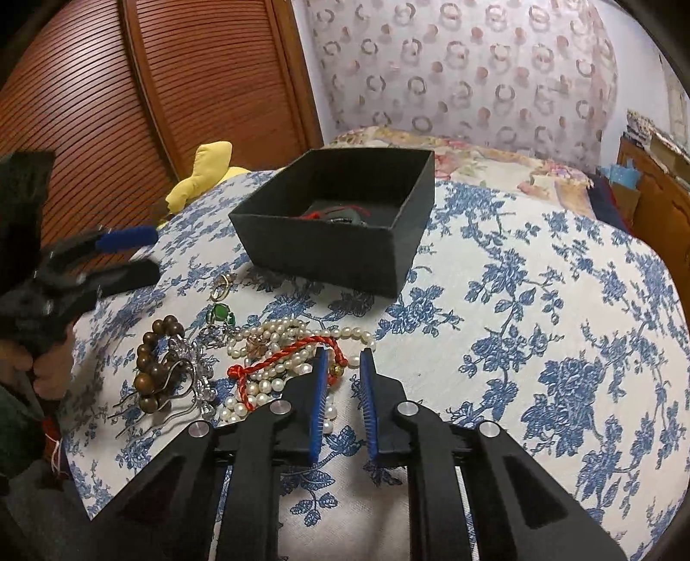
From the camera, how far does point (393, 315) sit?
164 millimetres

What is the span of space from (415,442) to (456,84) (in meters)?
2.082

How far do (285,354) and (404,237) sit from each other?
0.096 m

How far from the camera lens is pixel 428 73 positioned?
1335mm

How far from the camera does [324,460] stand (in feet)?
0.367

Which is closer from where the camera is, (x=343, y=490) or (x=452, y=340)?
(x=343, y=490)

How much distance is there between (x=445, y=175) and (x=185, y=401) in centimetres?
101.6

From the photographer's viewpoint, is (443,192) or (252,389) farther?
(443,192)

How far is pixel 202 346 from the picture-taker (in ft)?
0.571

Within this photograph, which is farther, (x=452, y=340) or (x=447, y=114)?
(x=447, y=114)

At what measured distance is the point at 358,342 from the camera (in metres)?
0.156

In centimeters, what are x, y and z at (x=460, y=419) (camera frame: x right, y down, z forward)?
(5.8, 6.3, 11.2)

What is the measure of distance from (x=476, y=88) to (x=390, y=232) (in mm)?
1981

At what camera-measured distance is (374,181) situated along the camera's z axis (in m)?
0.242

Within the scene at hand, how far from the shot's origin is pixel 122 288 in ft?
0.349

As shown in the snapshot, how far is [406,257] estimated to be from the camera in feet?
0.554

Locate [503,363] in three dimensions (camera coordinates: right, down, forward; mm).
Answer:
(90, 40, 126)
